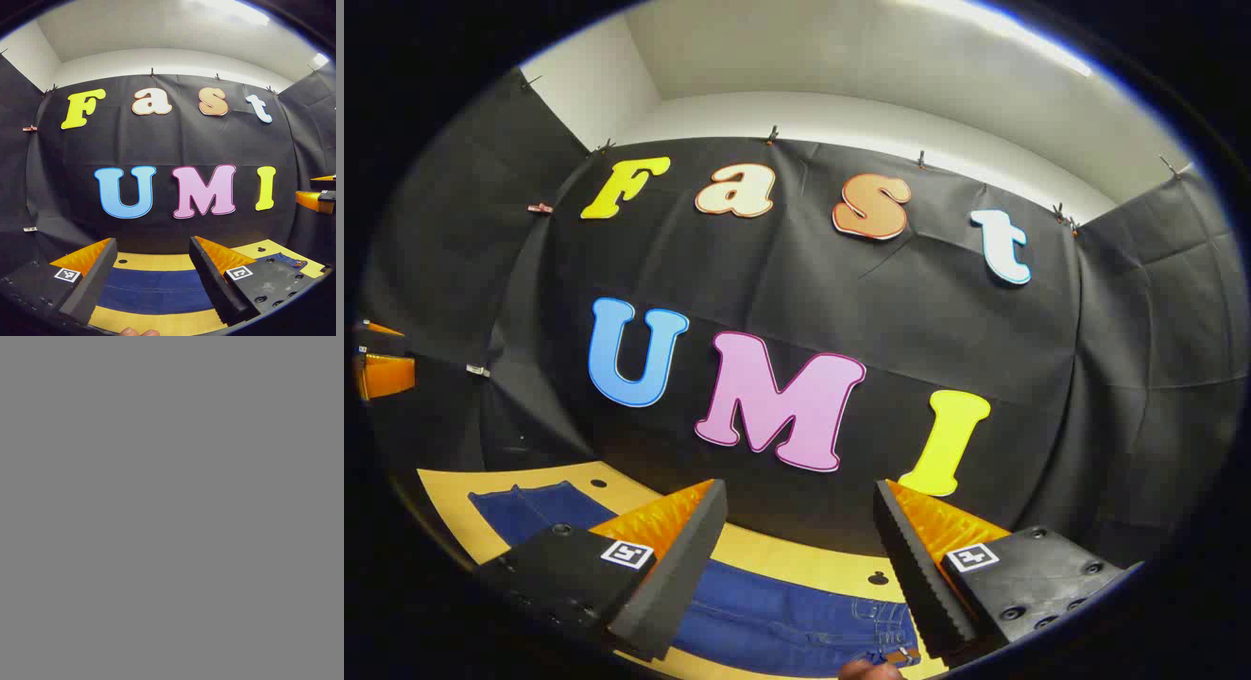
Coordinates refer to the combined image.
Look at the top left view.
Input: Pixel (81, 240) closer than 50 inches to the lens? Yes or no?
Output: yes
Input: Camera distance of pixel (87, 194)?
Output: 26.7 inches
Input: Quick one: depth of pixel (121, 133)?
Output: 27.5 inches
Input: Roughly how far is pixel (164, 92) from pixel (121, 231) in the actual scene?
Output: 35.0 inches
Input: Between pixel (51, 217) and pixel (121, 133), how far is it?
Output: 26.9 inches
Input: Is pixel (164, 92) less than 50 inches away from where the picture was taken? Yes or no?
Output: yes
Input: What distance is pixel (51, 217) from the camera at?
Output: 24.4 inches
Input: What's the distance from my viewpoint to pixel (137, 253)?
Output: 28.7 inches
